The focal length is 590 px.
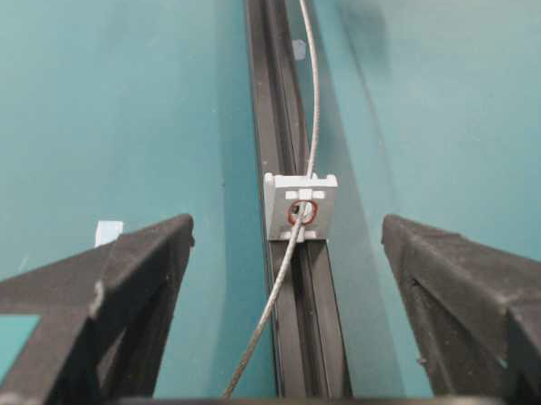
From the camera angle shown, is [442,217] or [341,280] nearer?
[341,280]

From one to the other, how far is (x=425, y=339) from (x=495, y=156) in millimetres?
182

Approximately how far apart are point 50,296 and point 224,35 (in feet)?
0.891

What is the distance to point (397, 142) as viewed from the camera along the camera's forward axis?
288 mm

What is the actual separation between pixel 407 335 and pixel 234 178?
0.329 feet

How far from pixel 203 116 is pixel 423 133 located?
0.109 meters

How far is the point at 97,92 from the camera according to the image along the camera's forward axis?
0.965 feet

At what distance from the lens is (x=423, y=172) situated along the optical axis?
0.905ft

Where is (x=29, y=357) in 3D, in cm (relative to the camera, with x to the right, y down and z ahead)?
(-2.9, 1.9, 7.1)

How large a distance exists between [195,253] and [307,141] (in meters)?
0.063

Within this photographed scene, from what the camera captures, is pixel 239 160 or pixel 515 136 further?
pixel 515 136

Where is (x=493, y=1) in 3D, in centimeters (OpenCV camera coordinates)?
(14.5, -13.1, 38.6)

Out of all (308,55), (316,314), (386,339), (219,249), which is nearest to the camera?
(316,314)

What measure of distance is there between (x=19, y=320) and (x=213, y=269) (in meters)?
0.153

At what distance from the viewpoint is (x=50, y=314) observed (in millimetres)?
80

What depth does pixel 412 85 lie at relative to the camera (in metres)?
0.319

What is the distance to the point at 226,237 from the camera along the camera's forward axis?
0.241 meters

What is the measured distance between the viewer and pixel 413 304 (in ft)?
0.445

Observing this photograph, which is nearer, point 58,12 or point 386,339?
point 386,339

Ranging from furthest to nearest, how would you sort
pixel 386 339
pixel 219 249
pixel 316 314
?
pixel 219 249
pixel 386 339
pixel 316 314

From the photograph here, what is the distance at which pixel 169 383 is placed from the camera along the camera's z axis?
19.9cm

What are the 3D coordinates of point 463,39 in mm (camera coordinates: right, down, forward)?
(115, -97, 353)

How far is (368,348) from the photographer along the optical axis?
8.41 inches
